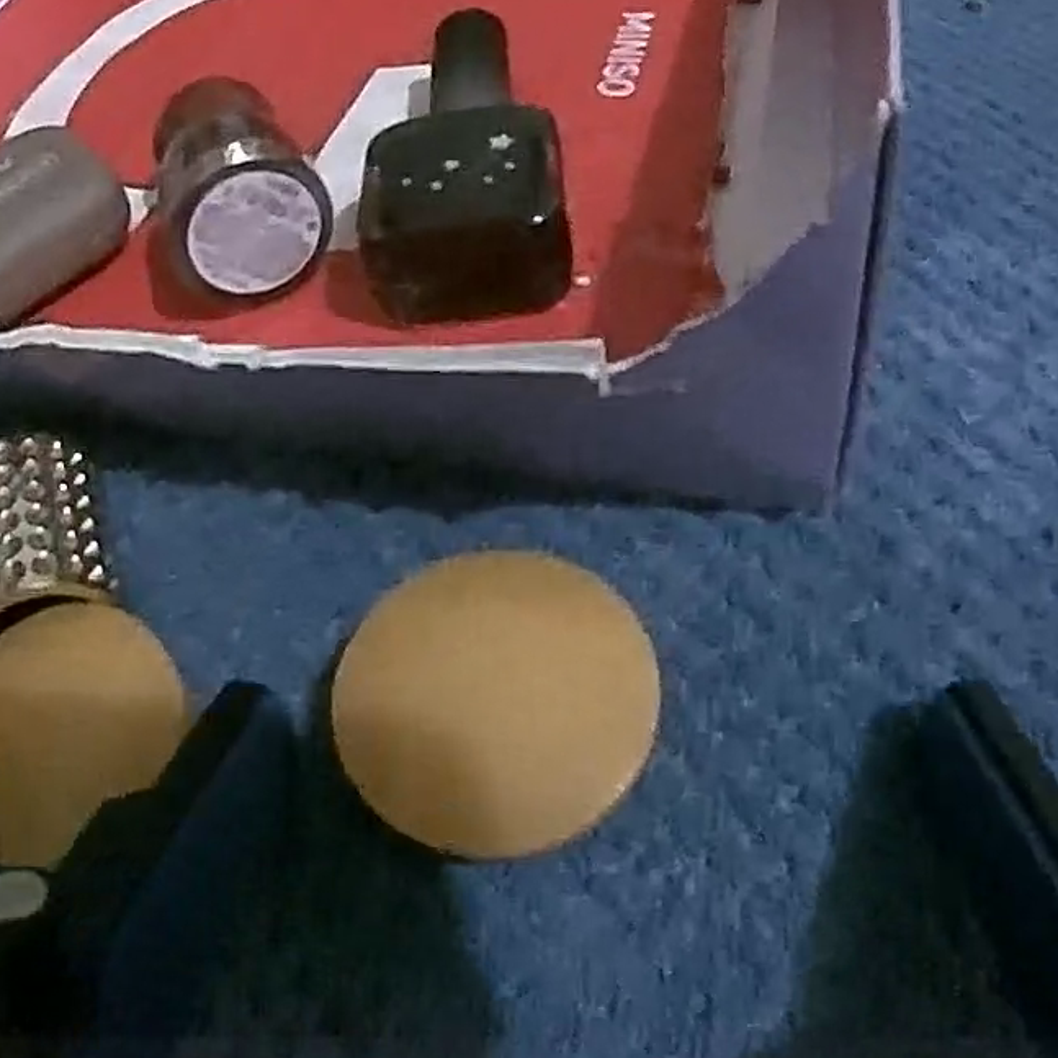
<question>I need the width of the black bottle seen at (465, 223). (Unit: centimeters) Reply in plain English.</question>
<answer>Maybe 3.3 cm.</answer>
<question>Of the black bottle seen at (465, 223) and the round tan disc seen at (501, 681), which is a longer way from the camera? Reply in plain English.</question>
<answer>The black bottle, it's more distant.</answer>
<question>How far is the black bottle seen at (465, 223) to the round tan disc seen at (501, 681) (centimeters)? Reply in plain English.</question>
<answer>The distance is about 7.5 cm.</answer>
